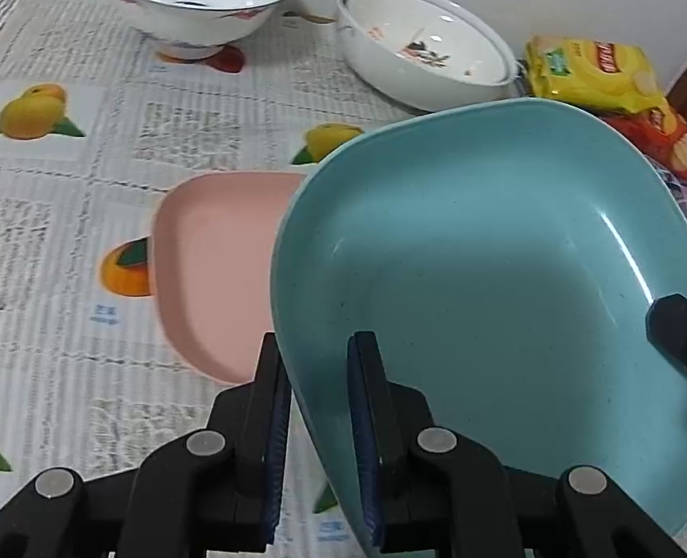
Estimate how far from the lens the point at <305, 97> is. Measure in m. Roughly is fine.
0.42 m

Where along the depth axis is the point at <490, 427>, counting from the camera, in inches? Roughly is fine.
6 in

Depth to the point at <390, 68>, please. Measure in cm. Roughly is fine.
40 cm

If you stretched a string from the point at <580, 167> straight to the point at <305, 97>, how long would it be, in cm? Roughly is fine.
31 cm

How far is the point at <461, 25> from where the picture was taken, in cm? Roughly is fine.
50 cm

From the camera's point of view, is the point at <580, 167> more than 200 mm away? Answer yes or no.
no

